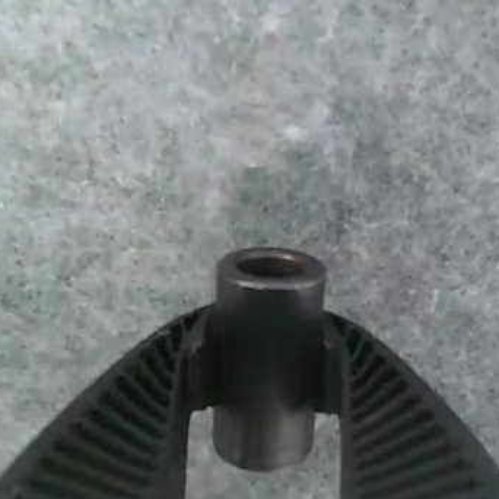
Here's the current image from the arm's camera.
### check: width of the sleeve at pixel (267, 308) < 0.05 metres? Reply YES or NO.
YES.

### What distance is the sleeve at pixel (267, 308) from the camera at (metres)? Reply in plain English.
Measured from the camera, the sleeve at pixel (267, 308) is 0.109 metres away.

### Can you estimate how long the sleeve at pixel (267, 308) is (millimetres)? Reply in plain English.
Physically, the sleeve at pixel (267, 308) is about 40 millimetres in length.

